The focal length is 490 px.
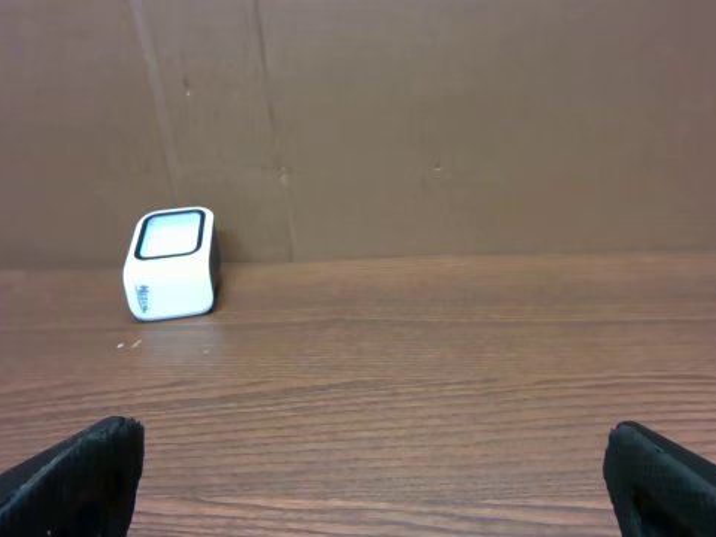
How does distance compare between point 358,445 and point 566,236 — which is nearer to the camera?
point 358,445

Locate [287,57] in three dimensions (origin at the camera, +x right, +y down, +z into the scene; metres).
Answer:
(-0.079, -0.239, 0.548)

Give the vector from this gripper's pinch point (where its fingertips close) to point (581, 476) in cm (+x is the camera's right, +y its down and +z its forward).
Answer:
(13.8, 9.7, 20.4)

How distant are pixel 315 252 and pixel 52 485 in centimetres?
58.0

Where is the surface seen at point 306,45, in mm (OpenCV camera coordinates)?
(-57, -249, 540)

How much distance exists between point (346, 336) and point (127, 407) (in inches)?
7.76

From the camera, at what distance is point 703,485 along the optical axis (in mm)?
66

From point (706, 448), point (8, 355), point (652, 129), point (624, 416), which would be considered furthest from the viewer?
point (652, 129)

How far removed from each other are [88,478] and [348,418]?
301 millimetres

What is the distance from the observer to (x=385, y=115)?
0.56m

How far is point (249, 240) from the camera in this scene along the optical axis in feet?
2.15

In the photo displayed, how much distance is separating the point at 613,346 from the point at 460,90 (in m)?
0.32

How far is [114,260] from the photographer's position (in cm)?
69.6

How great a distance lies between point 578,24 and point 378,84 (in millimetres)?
220

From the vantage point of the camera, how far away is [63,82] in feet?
1.95

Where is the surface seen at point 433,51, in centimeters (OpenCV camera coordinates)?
(8.3, -23.9, 52.7)

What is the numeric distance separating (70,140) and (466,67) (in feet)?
1.64

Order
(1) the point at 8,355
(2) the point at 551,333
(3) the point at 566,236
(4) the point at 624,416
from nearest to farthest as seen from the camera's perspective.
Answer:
(4) the point at 624,416
(2) the point at 551,333
(1) the point at 8,355
(3) the point at 566,236

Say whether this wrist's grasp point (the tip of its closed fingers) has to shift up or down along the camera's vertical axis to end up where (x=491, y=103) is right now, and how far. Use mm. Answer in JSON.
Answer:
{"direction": "up", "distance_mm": 222}

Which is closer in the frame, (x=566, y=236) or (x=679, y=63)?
(x=679, y=63)

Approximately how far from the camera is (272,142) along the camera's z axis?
1.948 feet

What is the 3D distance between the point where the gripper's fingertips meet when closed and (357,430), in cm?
27.5

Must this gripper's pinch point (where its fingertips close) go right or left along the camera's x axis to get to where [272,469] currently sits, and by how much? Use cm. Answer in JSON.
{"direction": "left", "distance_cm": 6.1}

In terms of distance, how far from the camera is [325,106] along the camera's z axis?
1.860 feet

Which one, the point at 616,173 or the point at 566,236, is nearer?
the point at 616,173

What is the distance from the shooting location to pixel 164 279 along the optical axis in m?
0.51

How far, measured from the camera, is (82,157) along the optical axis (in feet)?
2.08
